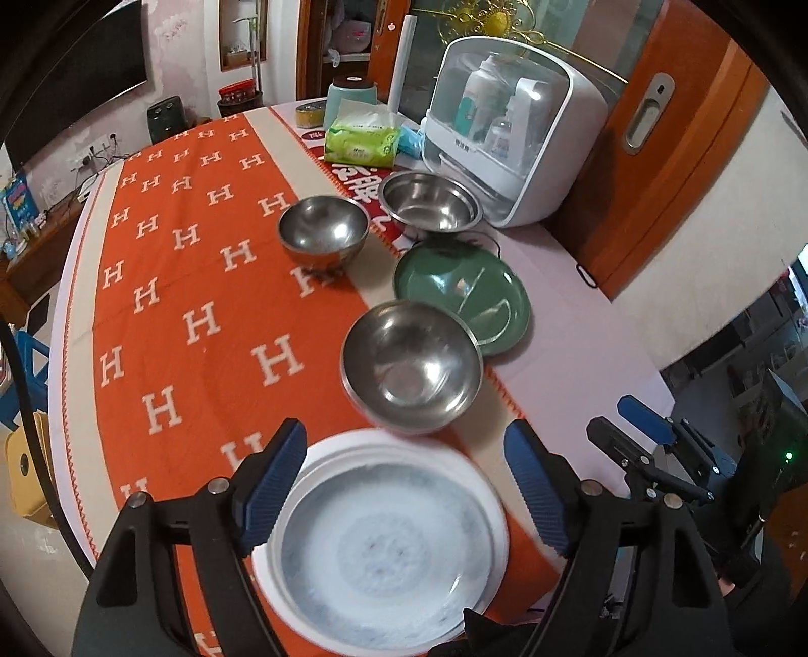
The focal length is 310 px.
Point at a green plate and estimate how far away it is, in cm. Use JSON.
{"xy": [462, 298], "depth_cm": 37.7}
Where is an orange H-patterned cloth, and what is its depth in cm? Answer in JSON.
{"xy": [192, 283], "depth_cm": 33.1}
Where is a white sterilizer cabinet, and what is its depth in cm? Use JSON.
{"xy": [510, 132], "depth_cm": 34.0}
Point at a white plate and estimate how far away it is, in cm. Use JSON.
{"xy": [384, 546], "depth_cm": 22.9}
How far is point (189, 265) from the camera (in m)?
0.34
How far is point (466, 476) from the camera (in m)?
0.26
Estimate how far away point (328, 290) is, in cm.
35.7
